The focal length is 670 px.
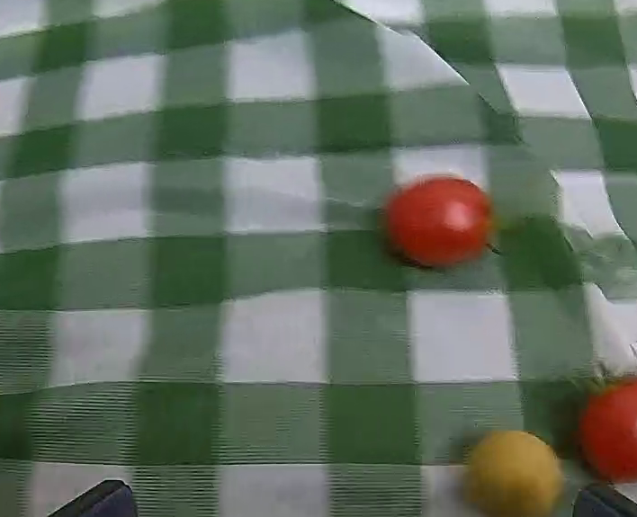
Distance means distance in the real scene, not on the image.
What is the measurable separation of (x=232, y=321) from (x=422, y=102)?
0.356ft

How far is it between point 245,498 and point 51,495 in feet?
0.199

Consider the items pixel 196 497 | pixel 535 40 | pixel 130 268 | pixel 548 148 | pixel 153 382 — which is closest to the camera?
pixel 196 497

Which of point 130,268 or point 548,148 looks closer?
point 130,268

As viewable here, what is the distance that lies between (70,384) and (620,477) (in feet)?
0.571

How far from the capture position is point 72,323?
0.702ft

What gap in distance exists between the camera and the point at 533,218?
0.227 meters

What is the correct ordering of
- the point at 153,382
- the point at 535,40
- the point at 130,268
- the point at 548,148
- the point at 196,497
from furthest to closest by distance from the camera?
the point at 535,40 → the point at 548,148 → the point at 130,268 → the point at 153,382 → the point at 196,497

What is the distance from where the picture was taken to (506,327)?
21.1cm

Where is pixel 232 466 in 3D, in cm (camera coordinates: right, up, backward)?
(-2.6, -6.0, -18.8)

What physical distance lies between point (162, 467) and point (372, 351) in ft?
0.244

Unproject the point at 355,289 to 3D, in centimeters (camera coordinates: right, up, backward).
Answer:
(1.2, -1.0, -21.9)

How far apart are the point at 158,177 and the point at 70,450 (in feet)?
0.333

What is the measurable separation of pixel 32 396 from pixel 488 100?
0.200 m

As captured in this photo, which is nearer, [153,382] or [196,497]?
[196,497]

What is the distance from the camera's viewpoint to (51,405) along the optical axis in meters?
0.199

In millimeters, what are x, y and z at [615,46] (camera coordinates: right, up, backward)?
(131, 98, -268)

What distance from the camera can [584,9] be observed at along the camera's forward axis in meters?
0.273

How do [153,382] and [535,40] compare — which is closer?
[153,382]

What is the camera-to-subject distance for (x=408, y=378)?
0.666 ft

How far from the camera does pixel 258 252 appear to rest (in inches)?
8.86

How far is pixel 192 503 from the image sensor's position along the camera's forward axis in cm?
18.2

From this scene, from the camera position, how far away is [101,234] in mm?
229
